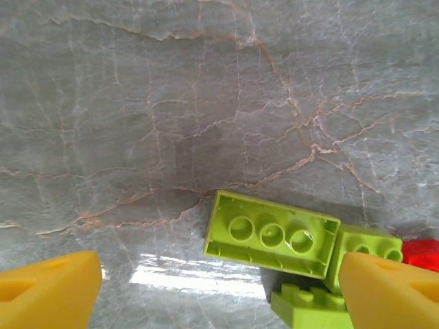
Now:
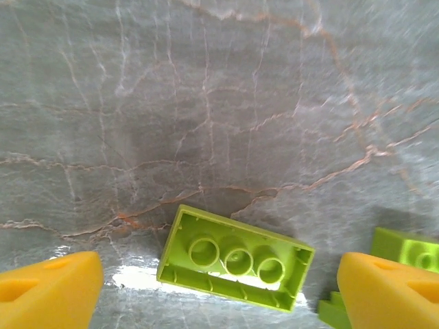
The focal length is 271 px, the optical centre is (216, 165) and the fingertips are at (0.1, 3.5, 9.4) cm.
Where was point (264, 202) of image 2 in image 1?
[211, 201]
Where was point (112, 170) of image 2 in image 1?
[74, 177]
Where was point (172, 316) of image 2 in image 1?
[134, 303]
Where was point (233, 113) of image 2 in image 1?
[176, 122]
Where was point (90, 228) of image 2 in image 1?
[59, 227]
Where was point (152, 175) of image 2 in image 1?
[108, 180]
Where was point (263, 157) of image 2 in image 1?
[207, 160]
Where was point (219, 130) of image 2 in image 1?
[165, 138]
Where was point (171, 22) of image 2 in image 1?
[116, 48]
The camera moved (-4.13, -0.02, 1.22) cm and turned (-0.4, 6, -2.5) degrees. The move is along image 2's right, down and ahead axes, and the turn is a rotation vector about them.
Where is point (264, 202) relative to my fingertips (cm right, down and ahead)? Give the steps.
Match in image 1: (211, 201)
Lens distortion: small
With the camera's turn undone = (211, 201) rotated by (0.4, -6, 2.5) degrees = (181, 198)
Disparity in x = 181 - 264 = -83 px
Pixels from centre = 181 - 216 = -35 px
Depth = (focal length * move right - pixels from centre * move ahead) / disparity = (271 * (-4.13) - (-35) * 1.22) / (-83) = (-1119.23 - (-42.7)) / (-83) = -1076.53 / (-83) = 13.0 cm
Right of the camera = (x - centre x) * depth / focal length = (264 - 216) * 13.0 / 271 = 2.3 cm
Down from the camera = (y - centre y) * depth / focal length = (202 - 165) * 13.0 / 271 = 1.8 cm
Offset = (right, down, depth) - fingertips = (2.3, 1.8, 13.0) - (0.1, 3.5, 9.4) = (2.2, -1.7, 3.6) cm
Between the fingers? no
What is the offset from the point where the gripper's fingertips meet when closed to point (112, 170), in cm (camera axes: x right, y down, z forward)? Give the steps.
Match in image 1: (74, 177)
Lens distortion: small
With the camera's turn undone = (74, 177) rotated by (0.4, -6, 2.5) degrees = (35, 169)
Disparity in x = 35 - 112 = -77 px
Pixels from centre = 35 - 216 = -181 px
Depth = (focal length * move right - pixels from centre * move ahead) / disparity = (271 * (-4.13) - (-181) * 1.22) / (-77) = (-1119.23 - (-220.82)) / (-77) = -898.41 / (-77) = 11.7 cm
Right of the camera = (x - centre x) * depth / focal length = (112 - 216) * 11.7 / 271 = -4.5 cm
Down from the camera = (y - centre y) * depth / focal length = (170 - 165) * 11.7 / 271 = 0.2 cm
Offset = (right, down, depth) - fingertips = (-4.5, 0.2, 11.7) - (0.1, 3.5, 9.4) = (-4.6, -3.3, 2.3) cm
Between the fingers? no
